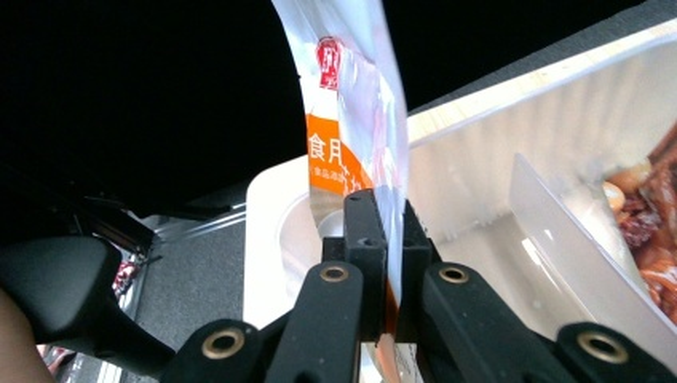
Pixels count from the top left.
**Range to the spot at pixel (26, 181)? Measure in mm. Format: JSON**
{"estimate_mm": 884}

**farther from camera: the spot at pixel (122, 275) or the spot at pixel (225, 302)? Format: JSON**
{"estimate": "spot at pixel (122, 275)"}

**What is the depth value of the spot at pixel (122, 225)? Measure in mm. Format: JSON**
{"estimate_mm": 1137}

**Could you work out the distance between the spot at pixel (225, 302) and the spot at pixel (581, 361)? Measure in mm. Format: JSON**
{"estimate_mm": 1069}

**Which has the larger depth value, the spot at pixel (668, 236) or the spot at pixel (83, 318)? Format: JSON**
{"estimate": "spot at pixel (83, 318)"}

**What's the spatial distance between the spot at pixel (122, 275) and the spot at pixel (668, 236)? Measure in mm. Format: JSON**
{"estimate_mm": 1358}

